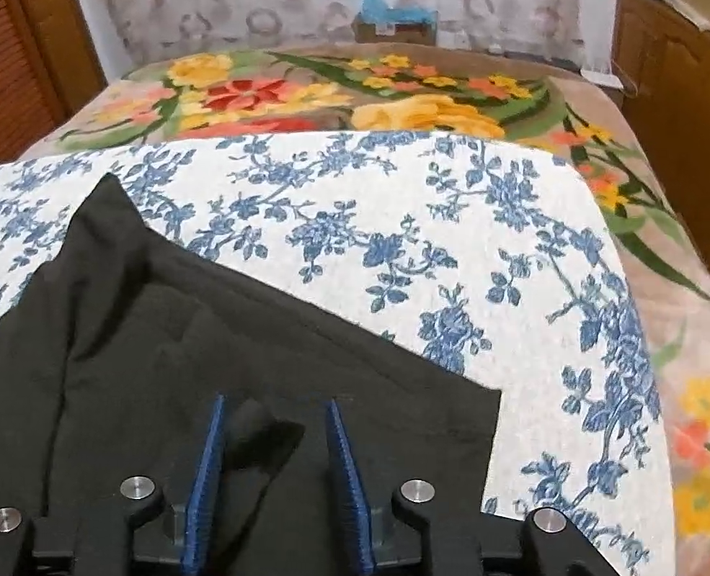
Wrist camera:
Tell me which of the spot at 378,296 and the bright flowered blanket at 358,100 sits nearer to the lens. the spot at 378,296
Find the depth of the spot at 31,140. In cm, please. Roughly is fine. approximately 95 centimeters
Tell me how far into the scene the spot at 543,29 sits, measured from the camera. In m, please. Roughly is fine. approximately 1.52 meters
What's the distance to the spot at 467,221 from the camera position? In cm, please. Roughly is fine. approximately 22 centimeters
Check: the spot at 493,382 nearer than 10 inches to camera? yes
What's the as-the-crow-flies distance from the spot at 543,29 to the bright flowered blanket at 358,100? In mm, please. approximately 1205 millimeters
